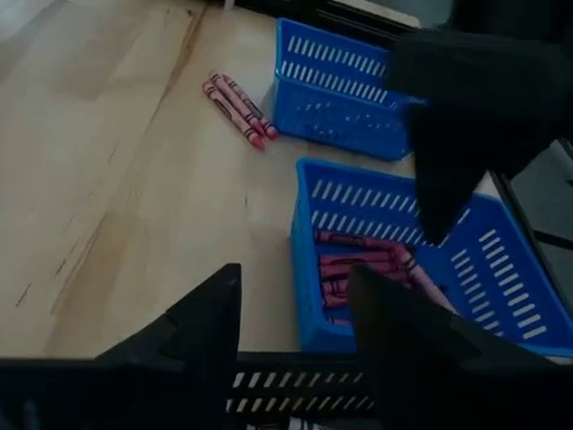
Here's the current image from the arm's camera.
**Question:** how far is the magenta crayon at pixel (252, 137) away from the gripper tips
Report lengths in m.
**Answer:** 0.238

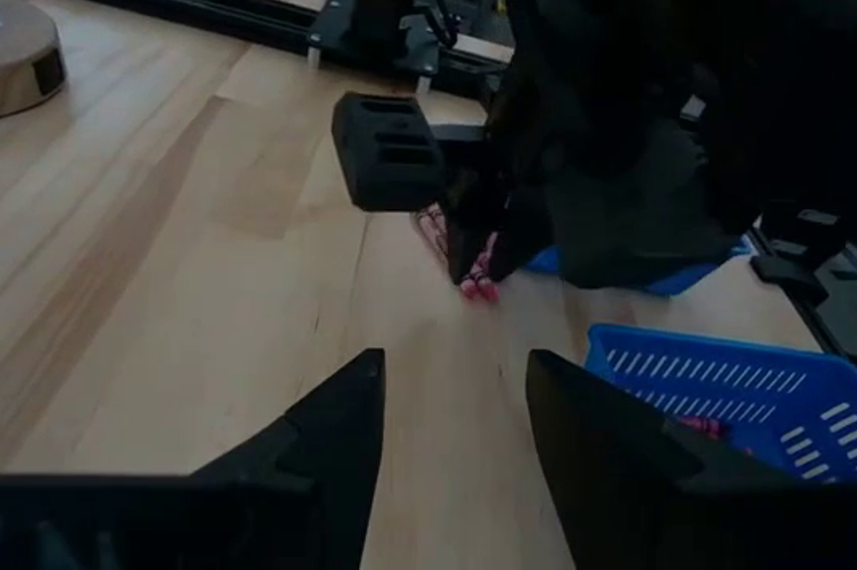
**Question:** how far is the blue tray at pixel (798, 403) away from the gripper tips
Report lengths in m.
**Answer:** 0.264

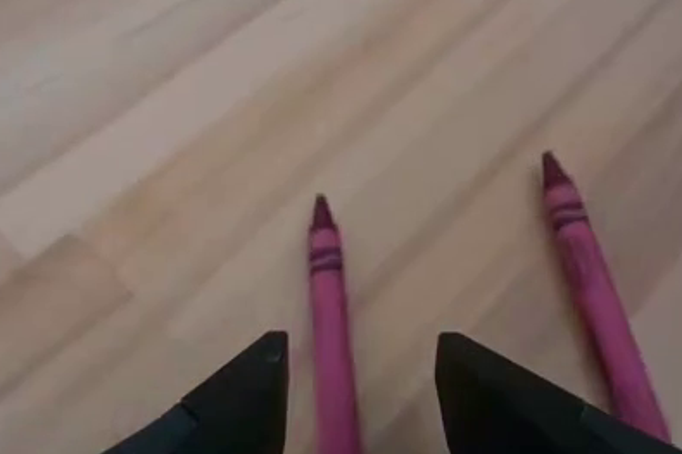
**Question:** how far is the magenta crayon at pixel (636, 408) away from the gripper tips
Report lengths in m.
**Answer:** 0.064

